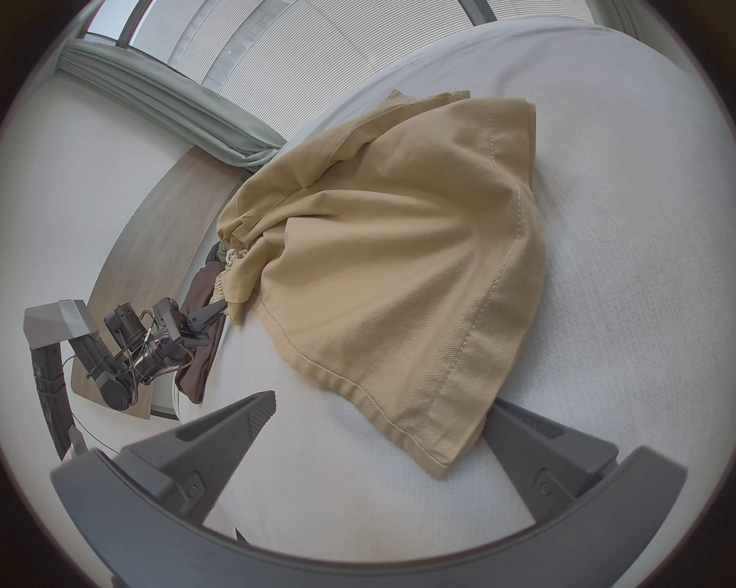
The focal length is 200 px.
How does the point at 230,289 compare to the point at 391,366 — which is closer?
the point at 391,366

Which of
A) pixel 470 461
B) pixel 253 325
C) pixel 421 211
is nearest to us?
pixel 470 461

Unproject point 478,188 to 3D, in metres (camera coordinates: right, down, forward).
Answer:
(0.058, -0.056, 0.089)

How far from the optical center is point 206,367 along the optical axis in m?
0.31

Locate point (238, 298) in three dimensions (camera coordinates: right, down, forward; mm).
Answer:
(-179, 5, 248)

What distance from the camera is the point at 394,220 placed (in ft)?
0.42

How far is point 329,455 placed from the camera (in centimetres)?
9.9

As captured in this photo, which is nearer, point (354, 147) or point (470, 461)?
point (470, 461)

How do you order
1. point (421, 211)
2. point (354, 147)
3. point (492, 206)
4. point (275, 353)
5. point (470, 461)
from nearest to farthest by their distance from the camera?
point (470, 461) → point (492, 206) → point (421, 211) → point (354, 147) → point (275, 353)

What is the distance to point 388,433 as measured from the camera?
8.6 centimetres

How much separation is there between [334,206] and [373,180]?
0.04 m

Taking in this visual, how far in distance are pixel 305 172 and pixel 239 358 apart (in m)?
0.24

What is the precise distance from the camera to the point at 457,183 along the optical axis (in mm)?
97

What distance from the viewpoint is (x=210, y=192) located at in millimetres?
877

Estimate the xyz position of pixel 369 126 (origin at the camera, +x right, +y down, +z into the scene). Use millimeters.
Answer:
(2, -130, 125)

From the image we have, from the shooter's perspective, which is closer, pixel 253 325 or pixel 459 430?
pixel 459 430

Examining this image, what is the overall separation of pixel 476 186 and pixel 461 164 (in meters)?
0.01

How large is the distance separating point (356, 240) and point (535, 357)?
0.397 feet

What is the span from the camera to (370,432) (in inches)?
3.62

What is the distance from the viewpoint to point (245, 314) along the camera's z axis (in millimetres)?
264

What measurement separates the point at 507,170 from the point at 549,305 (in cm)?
7.3

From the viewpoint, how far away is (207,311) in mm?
253

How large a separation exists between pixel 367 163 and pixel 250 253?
17.7 centimetres
